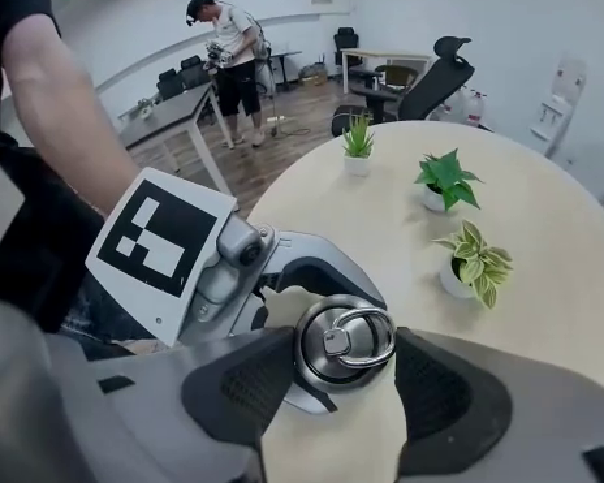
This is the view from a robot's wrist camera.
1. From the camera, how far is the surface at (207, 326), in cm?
roughly 12.9 cm
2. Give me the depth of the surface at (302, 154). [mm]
roughly 1798 mm
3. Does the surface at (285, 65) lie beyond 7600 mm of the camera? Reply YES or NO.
NO
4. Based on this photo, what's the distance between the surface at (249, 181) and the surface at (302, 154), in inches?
roughly 22.2 in
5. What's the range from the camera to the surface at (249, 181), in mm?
roughly 1710 mm
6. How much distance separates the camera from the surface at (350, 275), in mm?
roughly 159 mm
